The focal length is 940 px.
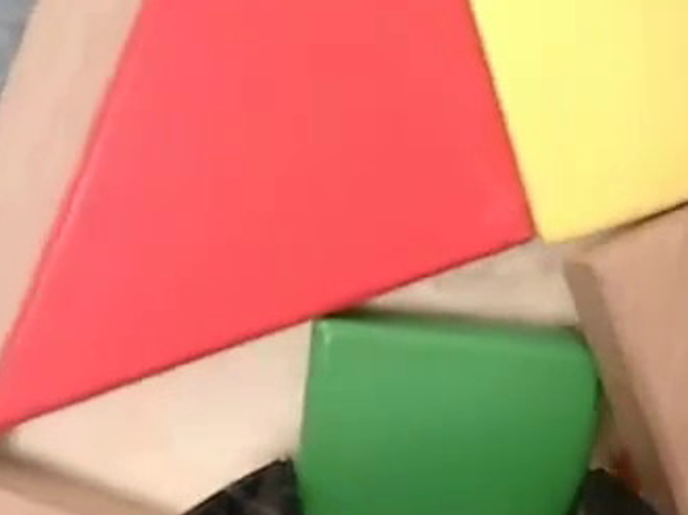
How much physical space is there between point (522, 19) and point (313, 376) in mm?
50

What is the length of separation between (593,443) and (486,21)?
0.058 meters

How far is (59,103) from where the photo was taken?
0.112 m

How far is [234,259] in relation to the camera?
11.7 cm

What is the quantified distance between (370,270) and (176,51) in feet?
0.113

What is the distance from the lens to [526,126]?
11.5 cm

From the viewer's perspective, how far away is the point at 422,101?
0.377 ft

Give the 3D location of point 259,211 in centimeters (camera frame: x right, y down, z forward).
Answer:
(-1.0, -0.6, 11.6)

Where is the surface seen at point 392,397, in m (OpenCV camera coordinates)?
(0.006, 0.018, 0.121)

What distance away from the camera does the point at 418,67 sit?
11.4cm

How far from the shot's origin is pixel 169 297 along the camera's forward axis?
0.384ft

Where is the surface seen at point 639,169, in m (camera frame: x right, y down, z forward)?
(0.036, -0.011, 0.116)

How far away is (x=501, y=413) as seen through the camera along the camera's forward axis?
123 millimetres

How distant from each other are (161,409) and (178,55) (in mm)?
46

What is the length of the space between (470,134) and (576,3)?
1.9cm

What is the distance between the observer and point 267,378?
12.7 cm

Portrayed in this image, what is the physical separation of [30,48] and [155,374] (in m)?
0.041

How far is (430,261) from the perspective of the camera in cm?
11.9
